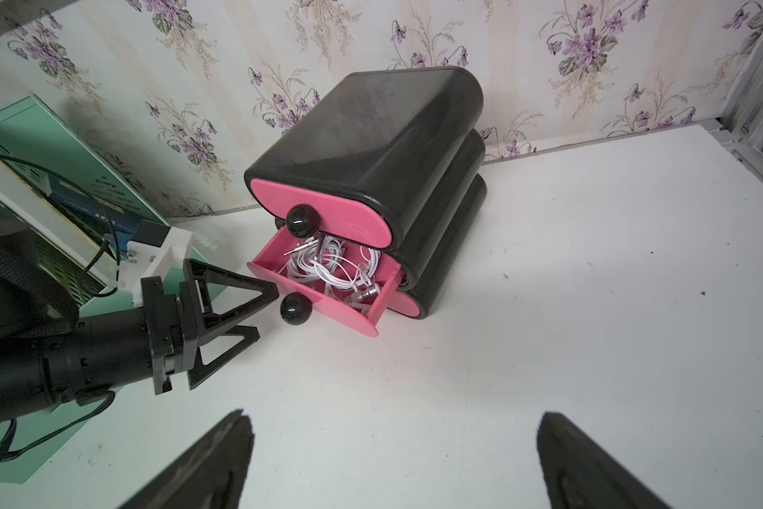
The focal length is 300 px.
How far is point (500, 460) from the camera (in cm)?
25.9
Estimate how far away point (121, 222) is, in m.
0.506
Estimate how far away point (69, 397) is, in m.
0.218
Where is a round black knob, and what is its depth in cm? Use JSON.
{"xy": [303, 218], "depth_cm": 27.3}
